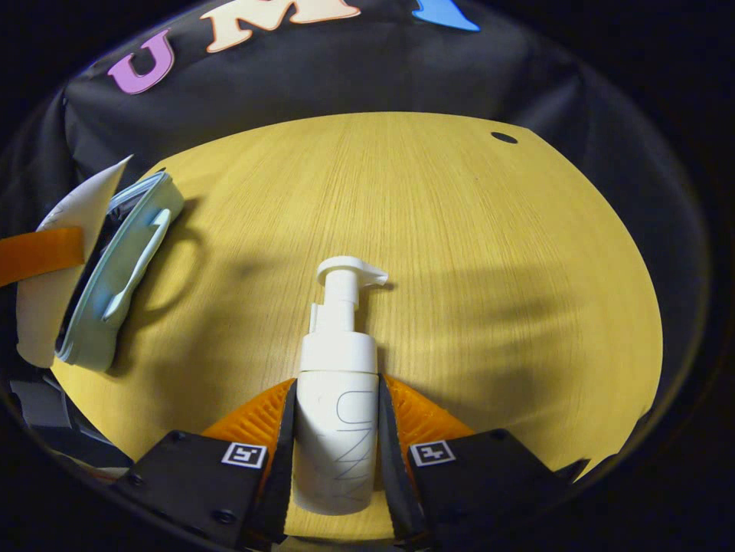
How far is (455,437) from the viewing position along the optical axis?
0.076 m

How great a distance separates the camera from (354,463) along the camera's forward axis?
0.087 meters

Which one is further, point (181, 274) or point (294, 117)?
point (294, 117)

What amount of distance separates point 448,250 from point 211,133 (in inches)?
26.83

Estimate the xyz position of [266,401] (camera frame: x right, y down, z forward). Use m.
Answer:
(-0.050, 0.073, 0.103)

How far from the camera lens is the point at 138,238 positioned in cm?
18.4

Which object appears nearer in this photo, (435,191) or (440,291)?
(440,291)

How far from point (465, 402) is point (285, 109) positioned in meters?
0.686

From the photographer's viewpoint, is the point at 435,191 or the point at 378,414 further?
the point at 435,191

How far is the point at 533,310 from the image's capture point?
6.56 inches

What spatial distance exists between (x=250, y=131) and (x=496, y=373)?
71.0 cm

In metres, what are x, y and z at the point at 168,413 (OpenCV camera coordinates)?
(-0.165, 0.134, 0.123)

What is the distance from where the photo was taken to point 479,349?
0.505 ft

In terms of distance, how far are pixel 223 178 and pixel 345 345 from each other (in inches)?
14.49

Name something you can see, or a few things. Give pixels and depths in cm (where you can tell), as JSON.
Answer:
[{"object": "table", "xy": [461, 229], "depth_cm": 22.0}, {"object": "tube", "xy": [337, 440], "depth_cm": 9.3}, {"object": "suitcase", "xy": [120, 260]}, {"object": "white pump bottle", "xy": [338, 399], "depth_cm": 10.5}]

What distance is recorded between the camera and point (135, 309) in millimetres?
185

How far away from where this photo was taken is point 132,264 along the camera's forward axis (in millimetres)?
178

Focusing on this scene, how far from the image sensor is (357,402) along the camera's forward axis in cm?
10.7
